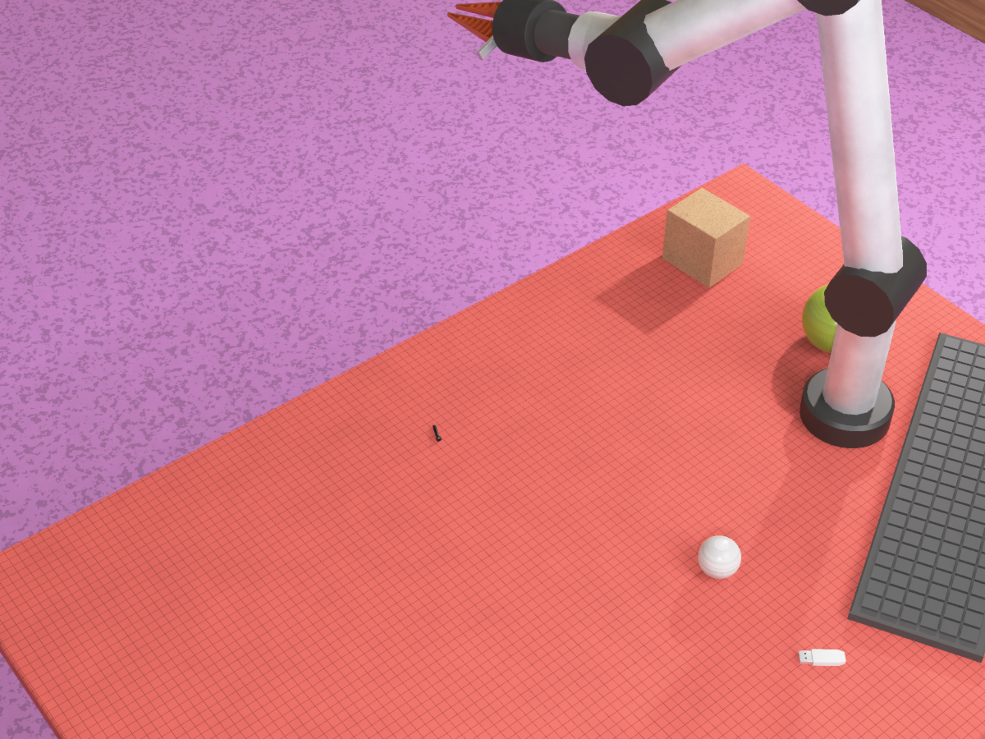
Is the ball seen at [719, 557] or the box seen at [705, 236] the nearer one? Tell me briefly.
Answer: The ball, it seems.
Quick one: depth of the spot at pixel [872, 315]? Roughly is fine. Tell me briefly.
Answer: Roughly 5 ft.
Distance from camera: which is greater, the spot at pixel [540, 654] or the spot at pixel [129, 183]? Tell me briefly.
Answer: Farther: the spot at pixel [129, 183]
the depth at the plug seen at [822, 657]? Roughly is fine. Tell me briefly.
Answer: Estimated at 5 ft.
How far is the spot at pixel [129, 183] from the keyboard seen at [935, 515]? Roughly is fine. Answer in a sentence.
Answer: My estimate is 6 ft.
